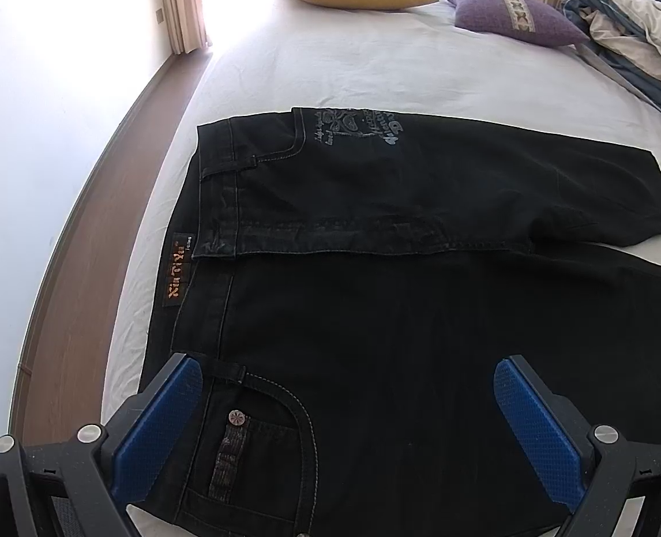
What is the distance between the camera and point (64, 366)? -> 0.949 metres
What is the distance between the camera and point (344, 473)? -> 0.199 metres
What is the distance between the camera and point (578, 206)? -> 0.367 metres
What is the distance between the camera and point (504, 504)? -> 0.184 metres
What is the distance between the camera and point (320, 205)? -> 0.315 metres
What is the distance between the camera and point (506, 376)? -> 0.099 metres
